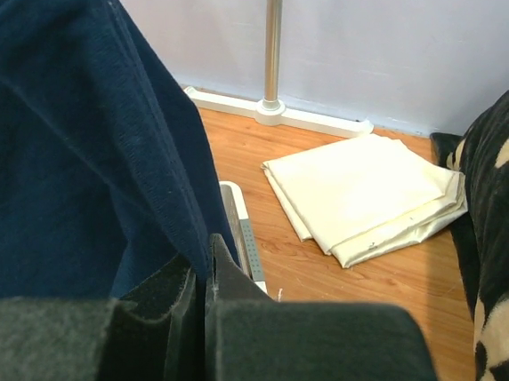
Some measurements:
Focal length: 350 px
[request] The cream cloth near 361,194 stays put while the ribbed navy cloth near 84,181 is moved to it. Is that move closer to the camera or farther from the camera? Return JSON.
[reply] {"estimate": "farther"}
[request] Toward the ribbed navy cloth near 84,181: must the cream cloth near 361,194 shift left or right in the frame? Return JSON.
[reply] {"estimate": "left"}
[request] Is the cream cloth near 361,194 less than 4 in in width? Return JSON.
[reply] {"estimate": false}
